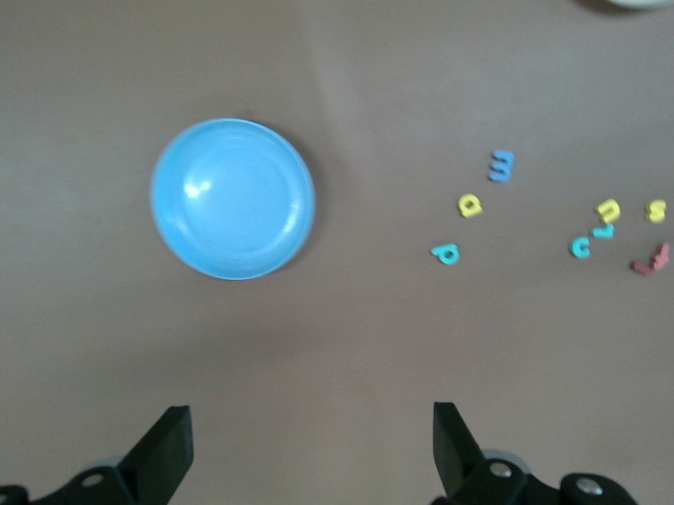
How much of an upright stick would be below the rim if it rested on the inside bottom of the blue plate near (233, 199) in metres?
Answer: around 0.019 m
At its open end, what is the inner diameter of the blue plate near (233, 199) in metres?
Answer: around 0.188 m
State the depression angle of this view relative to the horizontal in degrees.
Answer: around 80 deg
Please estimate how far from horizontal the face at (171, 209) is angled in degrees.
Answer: around 28 deg
